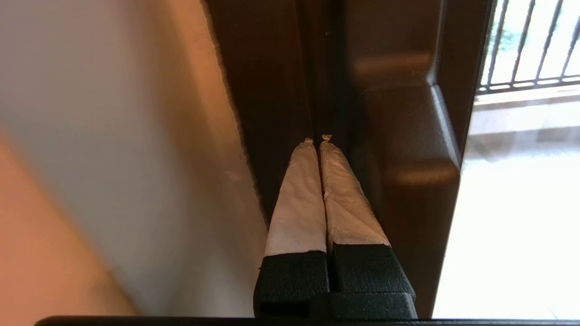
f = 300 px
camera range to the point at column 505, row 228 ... 1.324 meters.
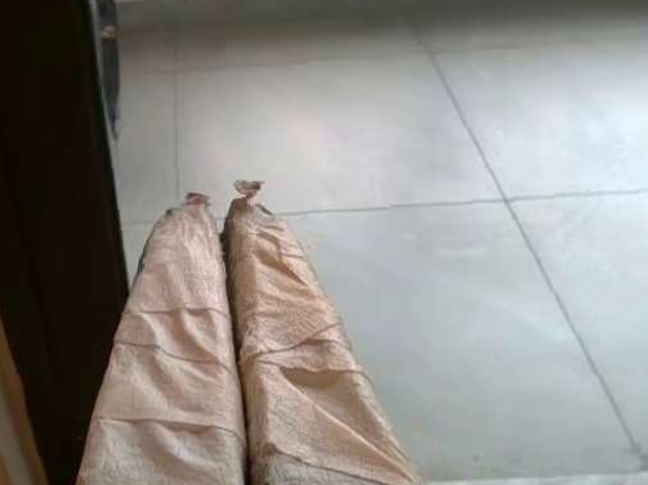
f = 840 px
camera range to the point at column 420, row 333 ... 1.378 meters.
